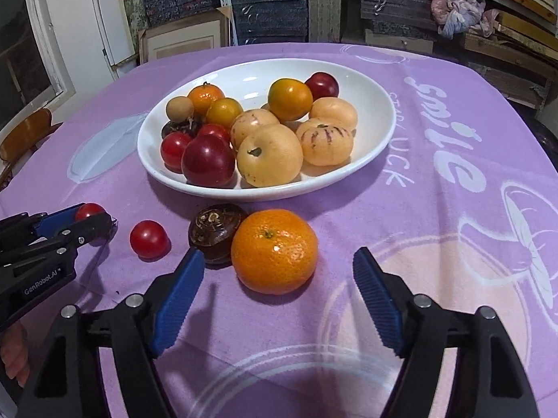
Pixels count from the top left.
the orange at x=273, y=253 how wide 45 millimetres
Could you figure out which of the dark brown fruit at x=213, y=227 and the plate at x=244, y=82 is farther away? the plate
